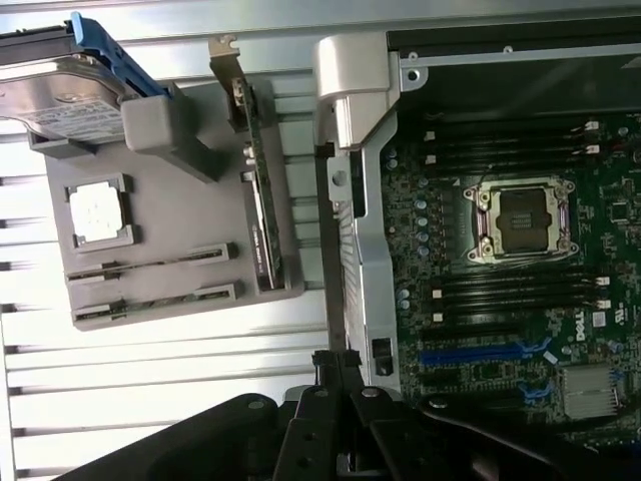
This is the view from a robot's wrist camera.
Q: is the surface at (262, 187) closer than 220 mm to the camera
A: no
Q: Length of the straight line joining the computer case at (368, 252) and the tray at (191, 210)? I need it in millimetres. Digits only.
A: 210
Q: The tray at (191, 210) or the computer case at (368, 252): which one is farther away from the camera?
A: tray
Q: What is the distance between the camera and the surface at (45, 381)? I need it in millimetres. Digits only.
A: 372
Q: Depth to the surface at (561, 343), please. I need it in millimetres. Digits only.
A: 359
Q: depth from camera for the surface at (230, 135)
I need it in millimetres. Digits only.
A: 359
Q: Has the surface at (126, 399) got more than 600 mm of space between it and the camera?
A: no
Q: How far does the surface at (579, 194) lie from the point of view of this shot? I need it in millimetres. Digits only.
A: 357
